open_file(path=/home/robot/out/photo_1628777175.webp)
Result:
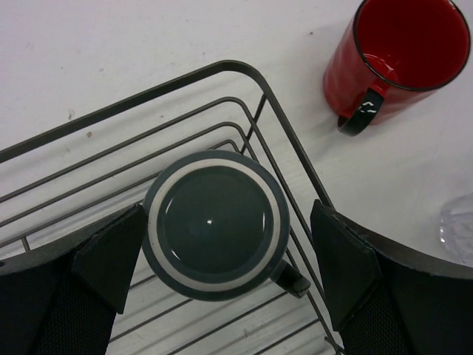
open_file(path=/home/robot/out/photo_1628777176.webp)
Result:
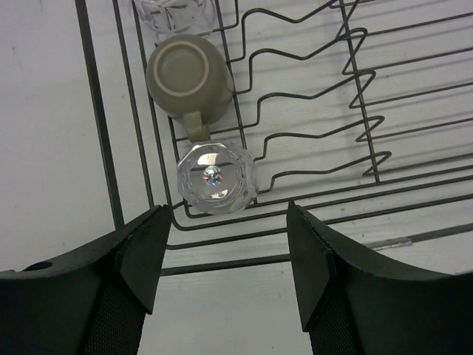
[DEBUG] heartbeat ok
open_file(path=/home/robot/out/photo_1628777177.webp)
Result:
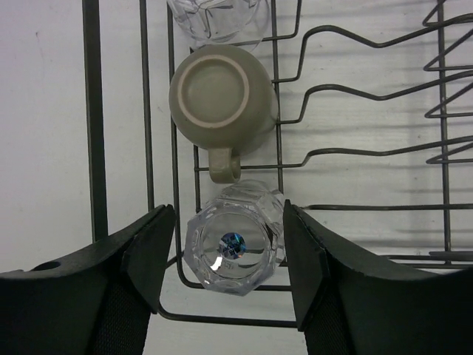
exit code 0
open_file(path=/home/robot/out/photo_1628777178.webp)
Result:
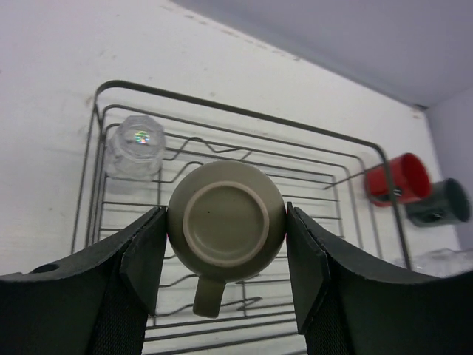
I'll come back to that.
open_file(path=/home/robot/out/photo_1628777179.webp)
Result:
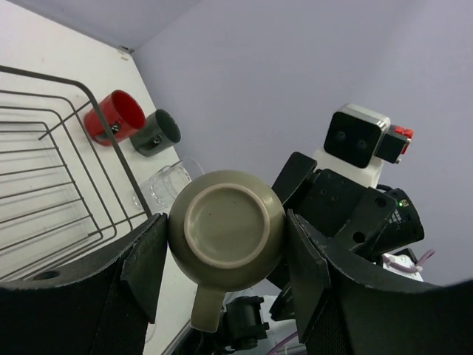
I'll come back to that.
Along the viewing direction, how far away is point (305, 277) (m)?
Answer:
0.104 meters
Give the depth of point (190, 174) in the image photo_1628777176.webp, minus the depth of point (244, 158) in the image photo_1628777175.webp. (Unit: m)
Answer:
0.028 meters
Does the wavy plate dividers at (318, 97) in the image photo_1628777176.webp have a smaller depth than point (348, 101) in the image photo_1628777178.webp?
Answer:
yep
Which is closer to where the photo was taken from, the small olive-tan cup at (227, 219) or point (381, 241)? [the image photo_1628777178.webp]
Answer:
the small olive-tan cup at (227, 219)
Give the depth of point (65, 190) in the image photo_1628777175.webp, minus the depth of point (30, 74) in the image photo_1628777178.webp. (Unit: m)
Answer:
-0.078 meters
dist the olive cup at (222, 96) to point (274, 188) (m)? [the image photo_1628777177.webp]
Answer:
0.096 meters
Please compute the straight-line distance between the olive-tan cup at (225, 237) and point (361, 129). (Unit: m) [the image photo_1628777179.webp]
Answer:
0.148 meters
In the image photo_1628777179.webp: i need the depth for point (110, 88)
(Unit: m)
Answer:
0.695 meters
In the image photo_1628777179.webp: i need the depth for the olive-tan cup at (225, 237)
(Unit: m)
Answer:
0.138 meters
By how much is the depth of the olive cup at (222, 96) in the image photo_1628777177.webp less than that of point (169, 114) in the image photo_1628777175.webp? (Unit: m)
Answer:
0.125 meters
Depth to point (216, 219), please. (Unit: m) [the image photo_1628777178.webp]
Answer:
0.141 meters
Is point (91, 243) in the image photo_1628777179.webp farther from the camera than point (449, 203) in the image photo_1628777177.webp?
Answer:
yep
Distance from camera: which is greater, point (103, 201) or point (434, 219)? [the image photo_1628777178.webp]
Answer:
point (434, 219)
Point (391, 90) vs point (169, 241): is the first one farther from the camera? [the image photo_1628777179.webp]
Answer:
yep
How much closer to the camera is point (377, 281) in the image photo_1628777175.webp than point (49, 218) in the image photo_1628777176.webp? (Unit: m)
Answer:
0.216 meters
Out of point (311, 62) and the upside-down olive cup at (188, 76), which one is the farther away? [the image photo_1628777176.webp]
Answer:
point (311, 62)
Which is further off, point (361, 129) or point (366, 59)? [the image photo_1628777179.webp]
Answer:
point (366, 59)
